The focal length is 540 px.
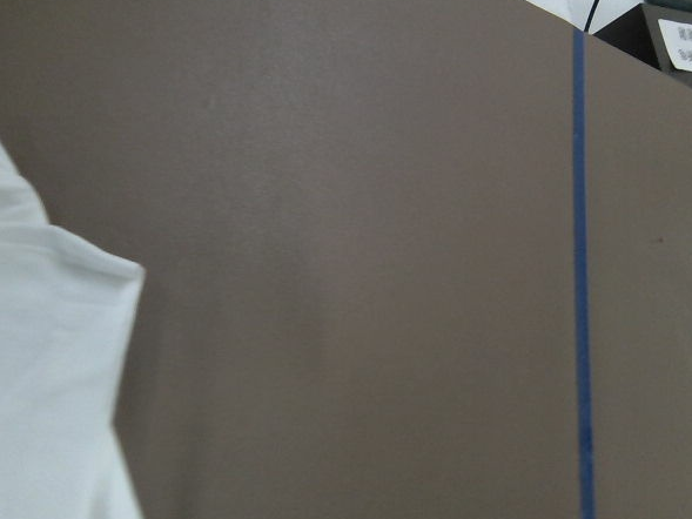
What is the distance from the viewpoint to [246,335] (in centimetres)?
22.6

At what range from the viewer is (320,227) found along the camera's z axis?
252 mm

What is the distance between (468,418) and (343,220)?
4.50 inches

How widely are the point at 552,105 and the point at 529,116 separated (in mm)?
25

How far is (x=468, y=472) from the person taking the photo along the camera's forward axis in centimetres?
26.1

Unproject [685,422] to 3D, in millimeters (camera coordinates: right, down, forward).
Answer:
(210, 100, 338)

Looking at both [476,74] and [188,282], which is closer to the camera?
[188,282]

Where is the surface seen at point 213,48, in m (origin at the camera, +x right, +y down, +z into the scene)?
(-0.060, -0.096, 0.246)

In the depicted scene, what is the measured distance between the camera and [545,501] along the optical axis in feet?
0.908

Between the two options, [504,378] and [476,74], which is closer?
[504,378]

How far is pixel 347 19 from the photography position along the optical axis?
11.17 inches

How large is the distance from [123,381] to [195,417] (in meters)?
0.030

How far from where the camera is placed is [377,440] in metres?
0.243

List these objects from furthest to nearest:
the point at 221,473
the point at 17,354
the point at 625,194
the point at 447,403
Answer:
the point at 625,194 → the point at 447,403 → the point at 221,473 → the point at 17,354

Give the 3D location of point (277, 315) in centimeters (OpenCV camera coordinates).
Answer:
(-2.9, 2.4, 23.4)

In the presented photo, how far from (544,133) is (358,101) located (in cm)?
12.9

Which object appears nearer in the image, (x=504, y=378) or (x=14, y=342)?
(x=14, y=342)

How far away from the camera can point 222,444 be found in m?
0.213

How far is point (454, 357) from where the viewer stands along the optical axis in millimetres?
270

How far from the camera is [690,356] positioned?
354mm

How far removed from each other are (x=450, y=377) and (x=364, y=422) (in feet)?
0.169

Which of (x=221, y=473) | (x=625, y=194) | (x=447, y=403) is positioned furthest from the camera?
(x=625, y=194)

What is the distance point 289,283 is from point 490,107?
16.8 cm
